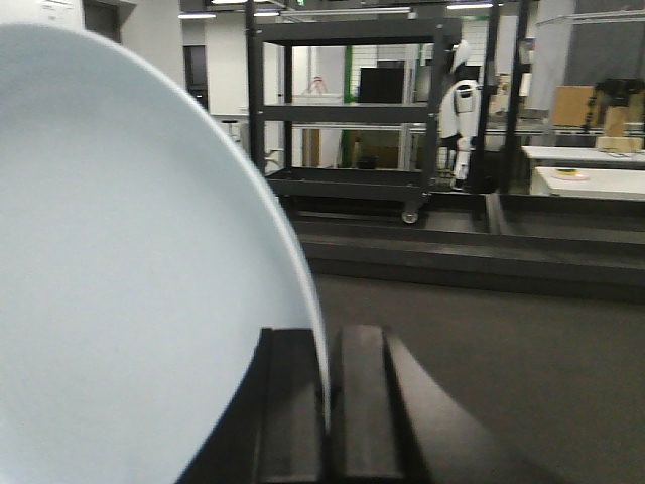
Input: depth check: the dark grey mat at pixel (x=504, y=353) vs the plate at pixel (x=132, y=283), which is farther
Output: dark grey mat
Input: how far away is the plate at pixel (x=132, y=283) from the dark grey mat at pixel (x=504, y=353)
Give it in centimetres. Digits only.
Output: 77.5
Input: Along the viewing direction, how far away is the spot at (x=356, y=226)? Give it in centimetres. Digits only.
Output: 121.6
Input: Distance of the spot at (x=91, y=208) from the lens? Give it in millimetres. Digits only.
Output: 147
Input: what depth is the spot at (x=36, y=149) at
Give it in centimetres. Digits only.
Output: 14.8
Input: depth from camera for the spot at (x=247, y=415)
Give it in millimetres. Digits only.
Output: 80
